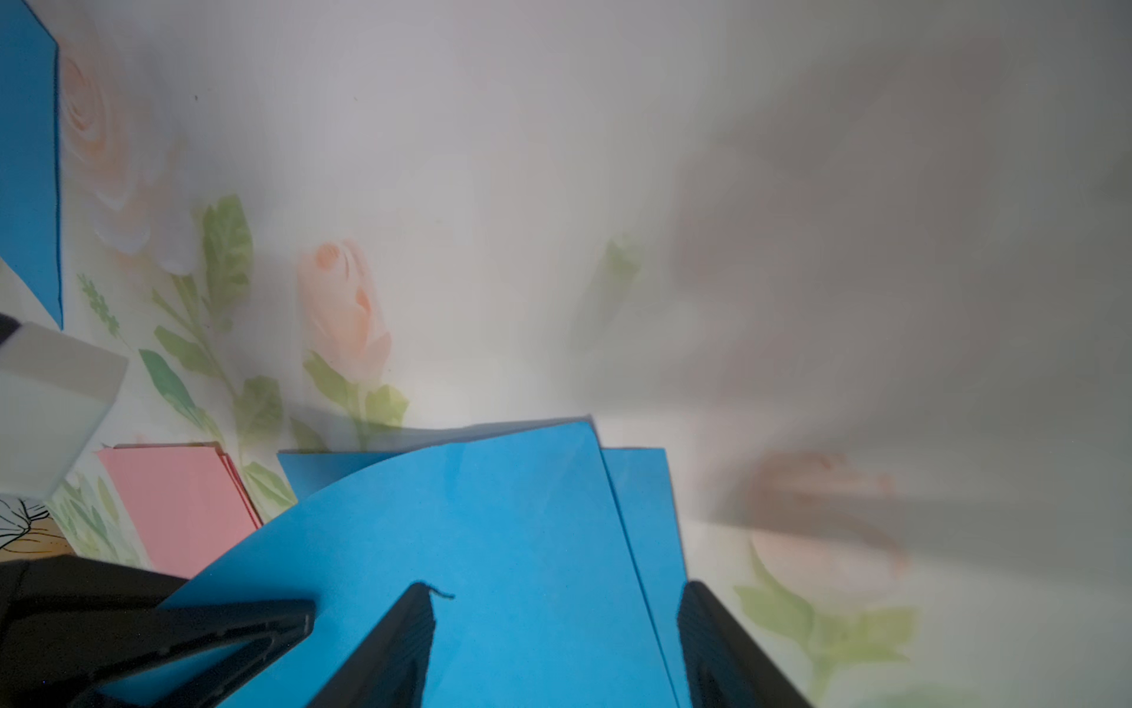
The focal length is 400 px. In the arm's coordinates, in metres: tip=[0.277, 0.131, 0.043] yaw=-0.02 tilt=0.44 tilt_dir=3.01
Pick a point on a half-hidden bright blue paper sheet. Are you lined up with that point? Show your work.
Half-hidden bright blue paper sheet: at (493, 520)
Going straight down, the gripper lands at: (605, 504)
Offset right in the picture ~ -0.042 m
Offset up in the picture ~ -0.022 m
Picture right, in the arm's axes = (cos(yaw), sin(yaw)) = (cos(-0.02), sin(-0.02)) = (1.000, -0.020)
Picture up, in the arm's axes = (-sin(yaw), cos(yaw)) = (0.020, 1.000)
Move = offset right * picture right + offset up * picture up = -0.042 * (1.000, -0.020) + (-0.022) * (0.020, 1.000) = (-0.042, -0.021) m
Target = tip + move = (0.277, 0.131) + (-0.042, -0.021) = (0.235, 0.110) m
Length of the move = sqrt((-0.042)**2 + (-0.021)**2) = 0.047 m
Lined up (within 0.02 m)? 0.047 >= 0.02, so no
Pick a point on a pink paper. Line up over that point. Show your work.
Pink paper: at (186, 505)
Going straight down, the gripper lands at: (605, 504)
Offset right in the picture ~ -0.284 m
Offset up in the picture ~ -0.102 m
Picture right, in the arm's axes = (cos(yaw), sin(yaw)) = (cos(-0.02), sin(-0.02)) = (1.000, -0.020)
Picture up, in the arm's axes = (-sin(yaw), cos(yaw)) = (0.020, 1.000)
Move = offset right * picture right + offset up * picture up = -0.284 * (1.000, -0.020) + (-0.102) * (0.020, 1.000) = (-0.286, -0.096) m
Target = tip + move = (0.277, 0.131) + (-0.286, -0.096) = (-0.009, 0.035) m
Length of the move = sqrt((-0.286)**2 + (-0.096)**2) = 0.302 m
Lined up to begin with (within 0.02 m)? 0.302 >= 0.02, so no
